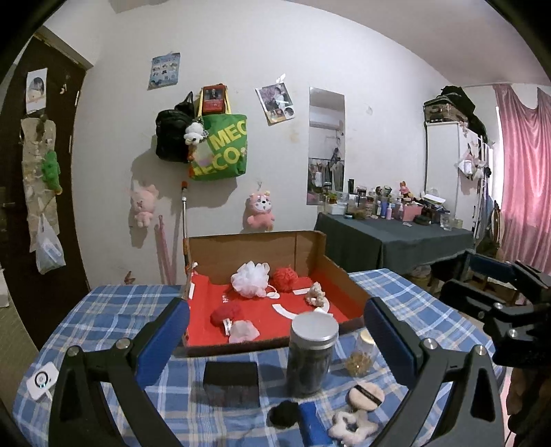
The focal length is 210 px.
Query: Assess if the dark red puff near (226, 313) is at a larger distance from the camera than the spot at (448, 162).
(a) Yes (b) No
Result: (b) No
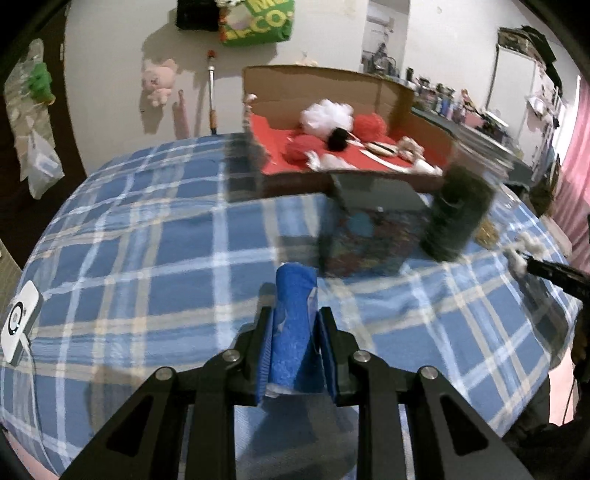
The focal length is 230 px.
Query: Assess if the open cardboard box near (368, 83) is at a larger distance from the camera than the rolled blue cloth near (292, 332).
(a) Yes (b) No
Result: (a) Yes
